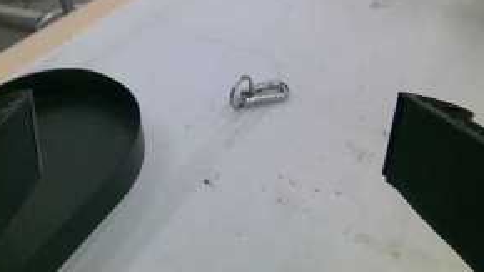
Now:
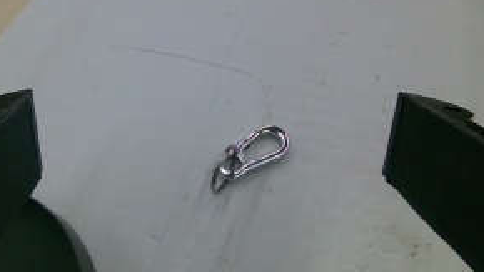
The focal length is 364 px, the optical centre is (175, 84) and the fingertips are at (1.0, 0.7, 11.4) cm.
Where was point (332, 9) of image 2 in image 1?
[339, 32]
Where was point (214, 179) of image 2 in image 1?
[233, 103]
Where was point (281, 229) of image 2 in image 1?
[272, 134]
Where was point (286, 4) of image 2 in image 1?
[306, 25]
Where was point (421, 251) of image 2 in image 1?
[365, 157]
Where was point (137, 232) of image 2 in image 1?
[175, 123]
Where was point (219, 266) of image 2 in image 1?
[226, 145]
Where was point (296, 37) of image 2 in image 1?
[308, 43]
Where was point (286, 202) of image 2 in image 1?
[279, 122]
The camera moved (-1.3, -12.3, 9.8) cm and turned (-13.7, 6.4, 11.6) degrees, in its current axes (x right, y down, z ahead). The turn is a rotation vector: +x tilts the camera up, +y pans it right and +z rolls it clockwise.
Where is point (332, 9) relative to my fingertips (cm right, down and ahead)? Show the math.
Same point in image 1: (339, 32)
Lens distortion: small
Without the rotation = (339, 32) rotated by (13.7, -6.4, -11.6) degrees = (280, -87)
Shift in y = -87 − 9 = -96 px
Pixels from centre = -87 − 84 = -171 px
Depth = (focal length × move down − pixels from centre × move ahead) ÷ shift = (364 × (-12.3) − (-171) × 9.8) ÷ (-96) = (-4477.2 − (-1675.8)) ÷ (-96) = -2801.4 ÷ (-96) = 29.2 cm
Right of the camera = (x − centre x) × depth ÷ focal length = (332 − 175) × 29.2 ÷ 364 = 12.6 cm
Down from the camera = (y − centre y) × depth ÷ focal length = (9 − 84) × 29.2 ÷ 364 = -6.0 cm
Offset = (right, down, depth) − fingertips = (12.6, -6.0, 29.2) − (1.0, 0.7, 11.4) = (11.6, -6.7, 17.8) cm
Between the fingers? no
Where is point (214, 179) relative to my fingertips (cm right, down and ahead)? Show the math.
Same point in image 1: (233, 103)
Lens distortion: small
Without the rotation = (233, 103) rotated by (13.7, -6.4, -11.6) degrees = (186, 8)
Shift in y = 8 − 179 = -171 px
Pixels from centre = 8 − 84 = -76 px
Depth = (focal length × move down − pixels from centre × move ahead) ÷ shift = (364 × (-12.3) − (-76) × 9.8) ÷ (-171) = (-4477.2 − (-744.8)) ÷ (-171) = -3732.4 ÷ (-171) = 21.8 cm
Right of the camera = (x − centre x) × depth ÷ focal length = (214 − 175) × 21.8 ÷ 364 = 2.3 cm
Down from the camera = (y − centre y) × depth ÷ focal length = (179 − 84) × 21.8 ÷ 364 = 5.7 cm
Offset = (right, down, depth) − fingertips = (2.3, 5.7, 21.8) − (1.0, 0.7, 11.4) = (1.3, 5.0, 10.4) cm
Between the fingers? no
